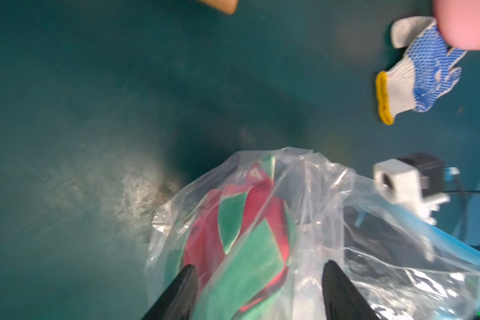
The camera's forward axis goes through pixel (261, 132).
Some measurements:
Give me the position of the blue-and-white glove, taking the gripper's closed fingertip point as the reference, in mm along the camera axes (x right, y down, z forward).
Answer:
(211, -134, 170)
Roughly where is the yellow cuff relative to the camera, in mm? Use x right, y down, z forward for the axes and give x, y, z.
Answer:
(179, -37, 290)
